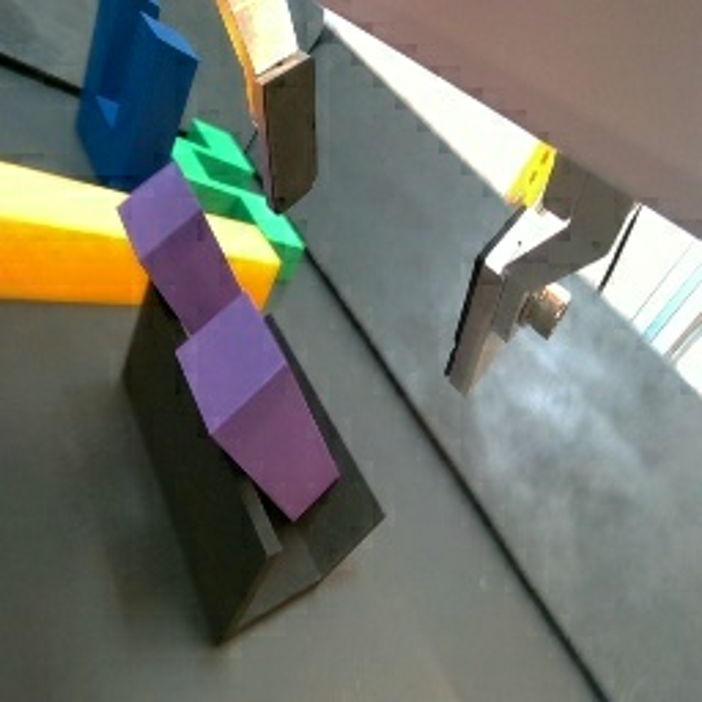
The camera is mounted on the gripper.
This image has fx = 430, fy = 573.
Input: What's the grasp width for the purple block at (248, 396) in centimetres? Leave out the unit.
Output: 3.1
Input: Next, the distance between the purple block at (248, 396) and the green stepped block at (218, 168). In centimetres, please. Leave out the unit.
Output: 32.1
